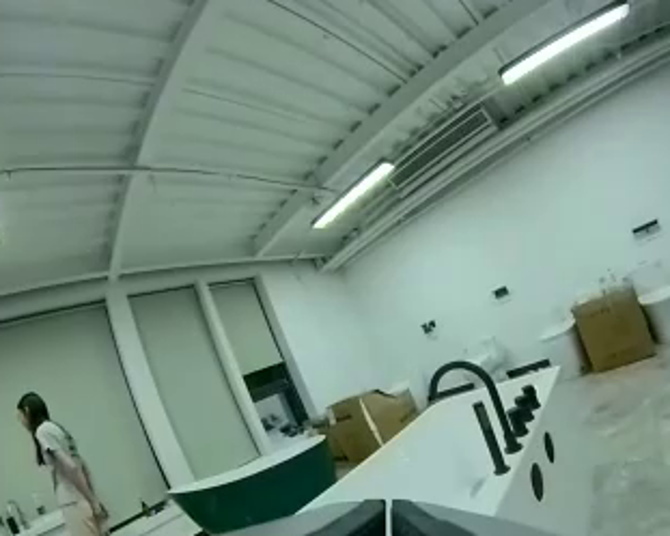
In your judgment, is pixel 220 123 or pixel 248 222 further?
pixel 248 222

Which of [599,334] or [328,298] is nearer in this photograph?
[599,334]

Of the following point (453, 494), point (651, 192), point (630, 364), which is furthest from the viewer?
point (651, 192)

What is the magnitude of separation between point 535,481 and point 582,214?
326.6 centimetres

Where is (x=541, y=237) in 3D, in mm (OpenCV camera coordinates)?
(2239, -416, 3174)

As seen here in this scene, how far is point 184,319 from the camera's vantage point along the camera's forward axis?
11.422ft

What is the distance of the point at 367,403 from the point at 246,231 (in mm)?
2374

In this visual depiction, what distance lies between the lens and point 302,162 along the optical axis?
10.217 ft

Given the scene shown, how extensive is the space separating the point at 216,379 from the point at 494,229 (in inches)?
140.88

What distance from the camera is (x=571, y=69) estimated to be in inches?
107.56

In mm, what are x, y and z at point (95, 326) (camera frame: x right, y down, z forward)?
(-2366, 464, 2893)

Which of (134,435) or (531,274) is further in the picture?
(531,274)

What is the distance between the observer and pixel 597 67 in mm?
2594

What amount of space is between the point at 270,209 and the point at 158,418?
238.4cm

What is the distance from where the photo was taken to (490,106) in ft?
10.321

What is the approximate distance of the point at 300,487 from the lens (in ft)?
6.112

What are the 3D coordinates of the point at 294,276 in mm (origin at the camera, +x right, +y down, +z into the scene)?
(-571, 112, 4581)

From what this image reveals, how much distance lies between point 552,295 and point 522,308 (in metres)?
0.381

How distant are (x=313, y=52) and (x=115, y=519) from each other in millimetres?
3908

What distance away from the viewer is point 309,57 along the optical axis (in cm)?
206.2

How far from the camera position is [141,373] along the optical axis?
9.239 feet

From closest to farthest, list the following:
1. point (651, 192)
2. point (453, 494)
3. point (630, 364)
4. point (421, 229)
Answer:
point (453, 494) → point (630, 364) → point (651, 192) → point (421, 229)

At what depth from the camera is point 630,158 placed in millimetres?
2497
